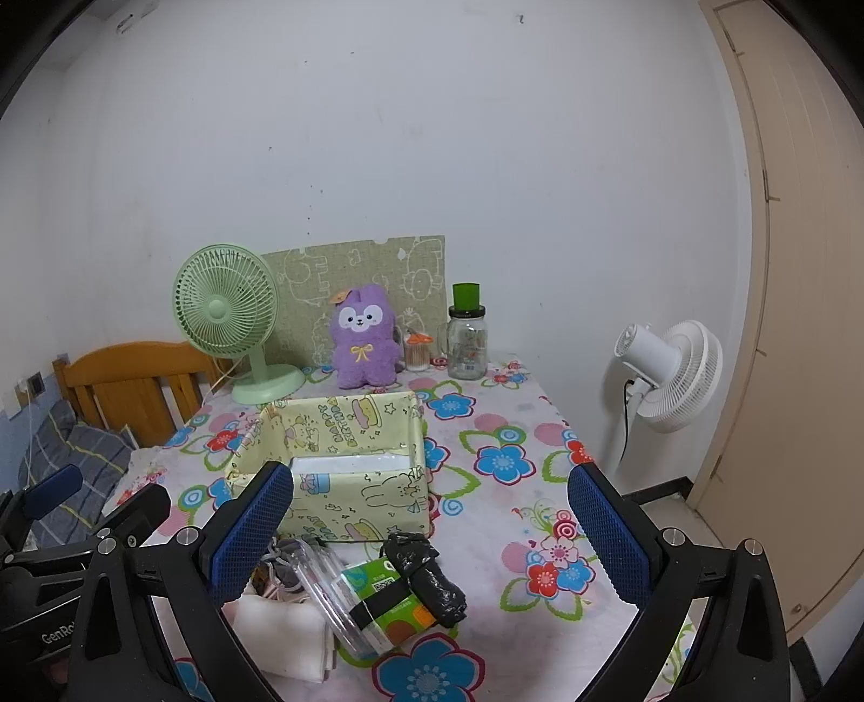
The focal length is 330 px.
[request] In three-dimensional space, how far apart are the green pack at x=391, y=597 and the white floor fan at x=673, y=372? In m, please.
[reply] Approximately 0.734 m.
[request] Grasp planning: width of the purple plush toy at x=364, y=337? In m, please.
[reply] About 0.128 m across.
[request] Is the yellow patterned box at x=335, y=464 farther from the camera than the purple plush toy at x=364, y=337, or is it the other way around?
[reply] The purple plush toy lies farther out.
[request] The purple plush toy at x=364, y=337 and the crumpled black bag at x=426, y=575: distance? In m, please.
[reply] 0.483 m
